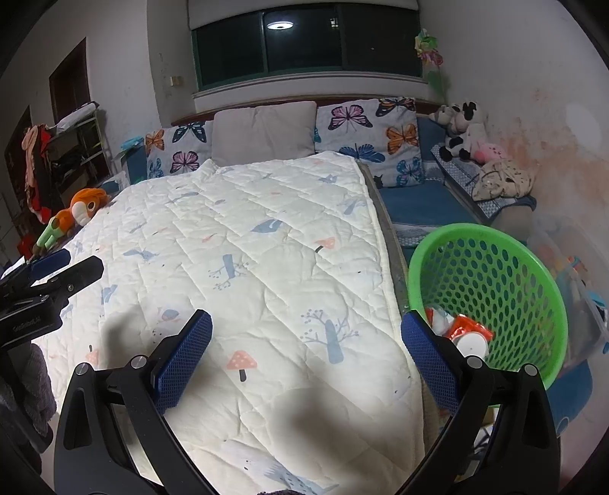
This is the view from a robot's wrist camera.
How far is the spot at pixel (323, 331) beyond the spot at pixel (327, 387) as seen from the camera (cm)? 4.3 centimeters.
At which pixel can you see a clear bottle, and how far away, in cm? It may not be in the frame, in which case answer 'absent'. absent
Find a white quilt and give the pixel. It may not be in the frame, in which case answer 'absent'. (267, 248)
